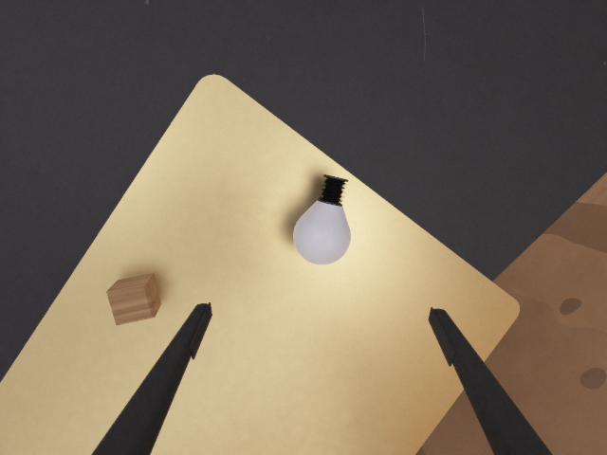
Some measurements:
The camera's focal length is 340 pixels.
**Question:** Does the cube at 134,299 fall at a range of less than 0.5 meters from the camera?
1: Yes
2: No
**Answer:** 1

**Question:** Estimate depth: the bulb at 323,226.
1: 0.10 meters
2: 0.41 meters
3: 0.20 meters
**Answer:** 3

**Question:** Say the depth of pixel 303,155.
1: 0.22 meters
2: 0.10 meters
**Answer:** 1

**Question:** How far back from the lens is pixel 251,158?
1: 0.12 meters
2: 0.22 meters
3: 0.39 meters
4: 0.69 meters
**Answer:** 2

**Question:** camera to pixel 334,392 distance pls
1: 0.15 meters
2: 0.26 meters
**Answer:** 2

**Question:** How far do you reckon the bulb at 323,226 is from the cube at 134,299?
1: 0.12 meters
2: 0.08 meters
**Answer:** 1

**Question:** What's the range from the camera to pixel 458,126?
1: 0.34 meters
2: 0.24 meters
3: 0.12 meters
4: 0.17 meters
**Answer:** 2

